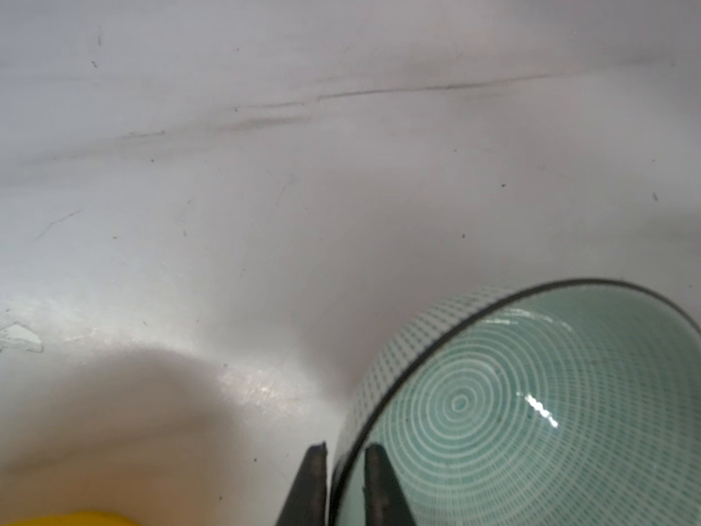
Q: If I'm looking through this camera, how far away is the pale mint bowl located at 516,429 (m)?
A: 0.136m
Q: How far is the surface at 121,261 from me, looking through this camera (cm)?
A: 11.4cm
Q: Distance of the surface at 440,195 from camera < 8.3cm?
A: No
